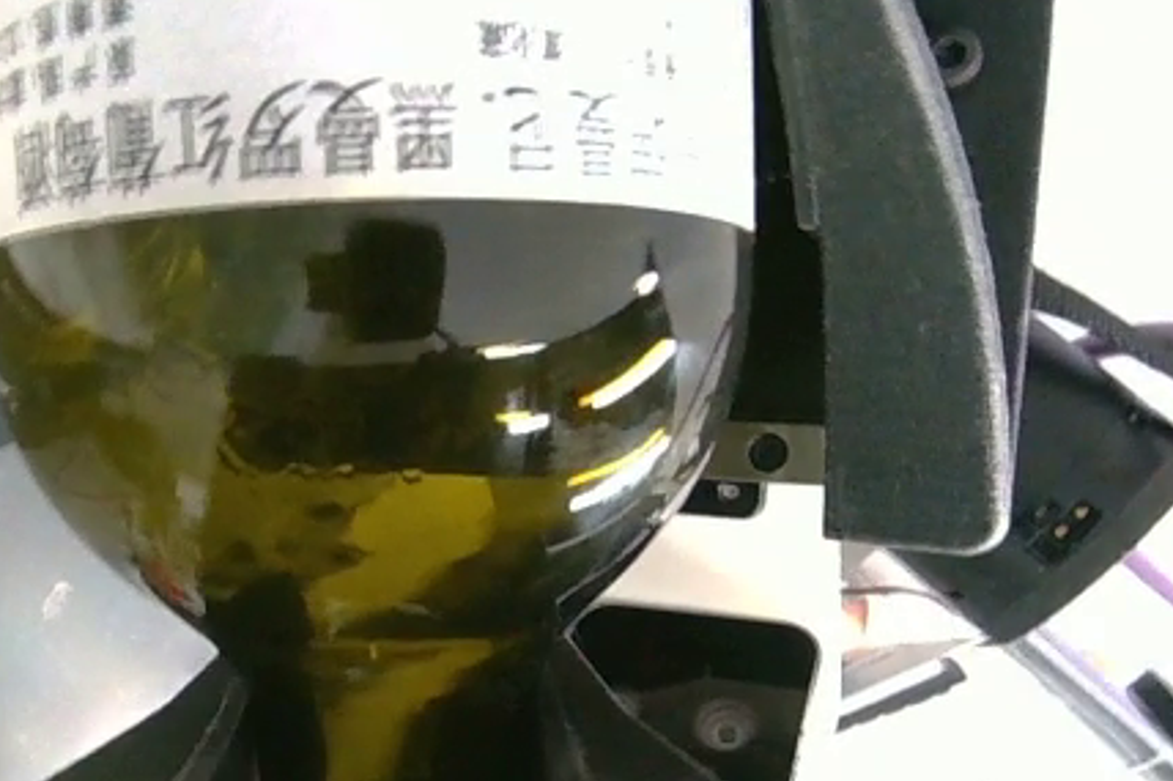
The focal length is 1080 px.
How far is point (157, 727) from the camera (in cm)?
10.0
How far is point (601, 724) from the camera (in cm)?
10.1
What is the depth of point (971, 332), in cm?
12.3
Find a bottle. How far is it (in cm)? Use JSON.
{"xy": [357, 121], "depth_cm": 7.7}
